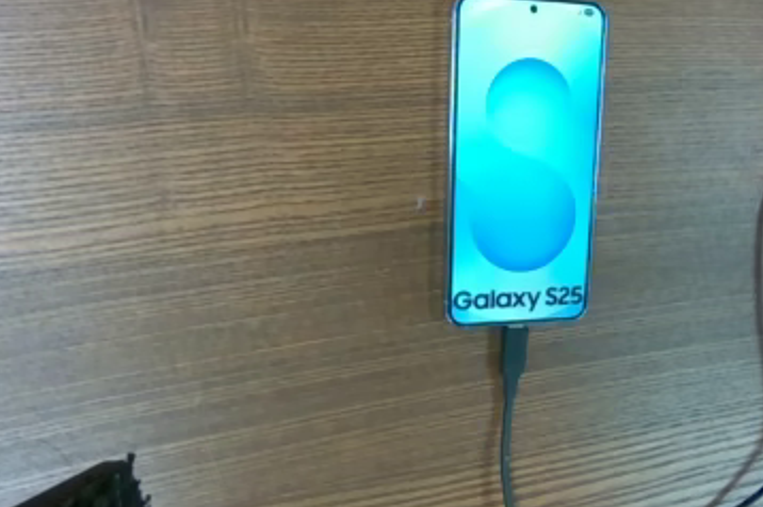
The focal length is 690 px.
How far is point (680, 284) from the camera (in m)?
0.360
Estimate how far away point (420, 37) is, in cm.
29.2
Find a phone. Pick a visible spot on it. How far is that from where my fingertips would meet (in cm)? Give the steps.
Where the fingertips would meet: at (471, 504), depth ≈ 9.5 cm
Phone: at (527, 73), depth ≈ 30.1 cm
Forward = object depth - fingertip depth = 30.1 - 9.5 = 20.6 cm
Right of the fingertips ≈ 2.2 cm
Down from the fingertips ≈ -11.5 cm
Distance = √(forward² + right² + down²) = √(20.6² + 2.2² + (-11.5)²) = 23.7 cm
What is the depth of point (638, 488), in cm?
37.9
